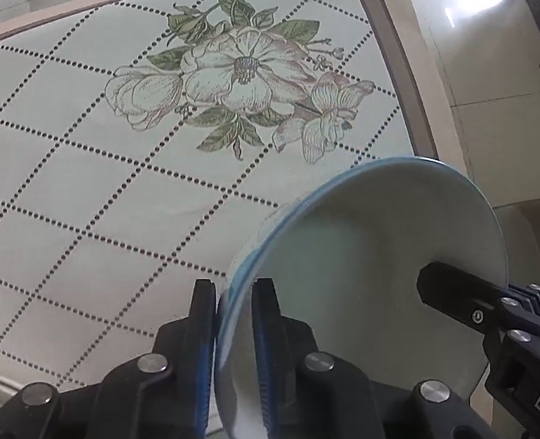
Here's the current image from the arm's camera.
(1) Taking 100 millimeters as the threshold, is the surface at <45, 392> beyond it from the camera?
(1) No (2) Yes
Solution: 1
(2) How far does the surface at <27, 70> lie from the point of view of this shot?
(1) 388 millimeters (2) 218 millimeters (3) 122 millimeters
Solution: 2
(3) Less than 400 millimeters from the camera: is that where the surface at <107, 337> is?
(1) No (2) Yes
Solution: 2
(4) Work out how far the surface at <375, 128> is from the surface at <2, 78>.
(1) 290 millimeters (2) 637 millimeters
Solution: 1
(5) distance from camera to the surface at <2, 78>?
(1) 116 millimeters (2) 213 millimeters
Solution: 2
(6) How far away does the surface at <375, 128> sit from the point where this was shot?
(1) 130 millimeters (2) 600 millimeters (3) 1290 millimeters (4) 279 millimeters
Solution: 4
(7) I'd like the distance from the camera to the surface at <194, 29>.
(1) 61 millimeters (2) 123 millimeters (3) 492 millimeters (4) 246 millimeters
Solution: 4
